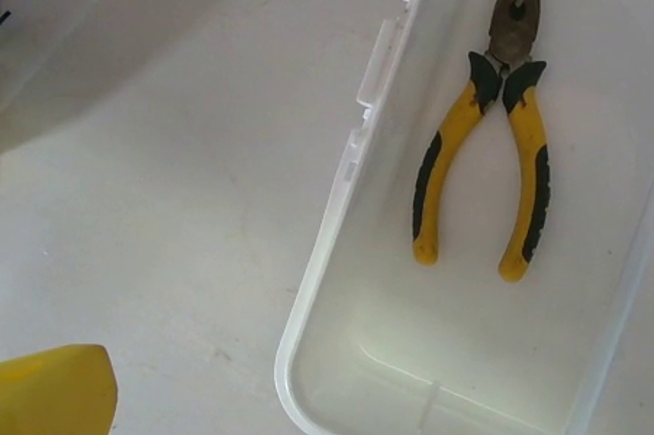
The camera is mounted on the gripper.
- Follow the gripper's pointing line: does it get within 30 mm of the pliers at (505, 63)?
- Nope
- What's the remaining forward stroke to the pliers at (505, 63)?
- 17.8 cm
